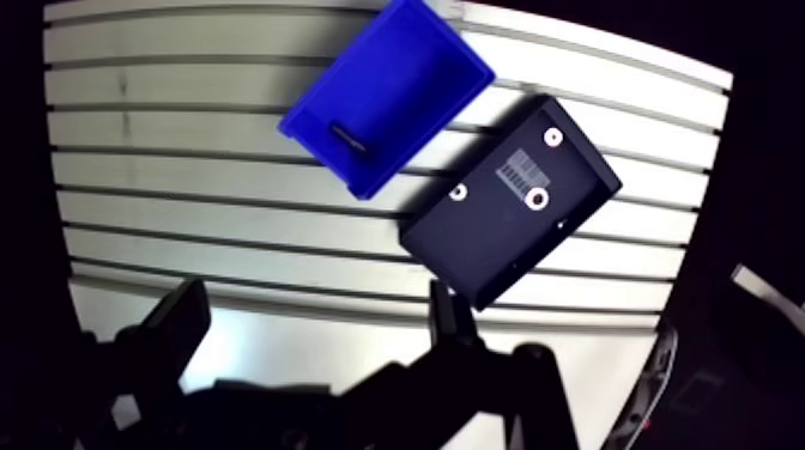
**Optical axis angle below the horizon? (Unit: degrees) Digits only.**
66

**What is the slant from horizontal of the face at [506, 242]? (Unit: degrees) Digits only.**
1

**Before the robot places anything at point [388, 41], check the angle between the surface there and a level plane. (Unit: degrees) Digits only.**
3

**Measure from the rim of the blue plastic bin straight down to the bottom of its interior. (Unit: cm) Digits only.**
7.1

